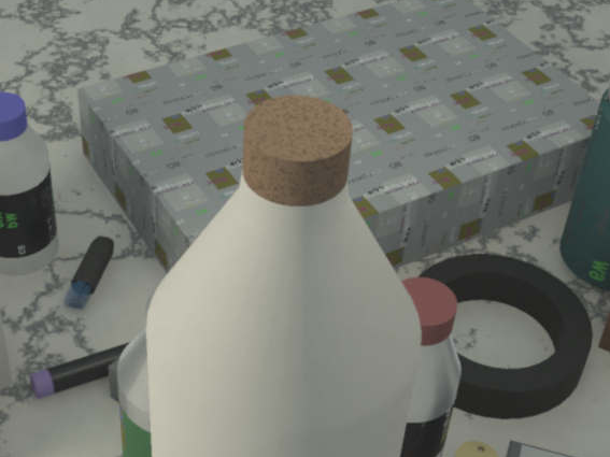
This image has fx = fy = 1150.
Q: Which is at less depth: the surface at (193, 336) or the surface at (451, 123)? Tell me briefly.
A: The surface at (193, 336) is closer.
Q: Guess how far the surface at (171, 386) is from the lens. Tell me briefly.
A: The depth is 34.5 centimetres.
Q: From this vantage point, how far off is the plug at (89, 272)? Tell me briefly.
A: About 68.8 centimetres from the camera.
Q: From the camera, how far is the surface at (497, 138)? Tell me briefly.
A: That's 74.0 centimetres.
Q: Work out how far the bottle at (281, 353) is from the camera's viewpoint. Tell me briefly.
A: I'd say 32.8 centimetres.
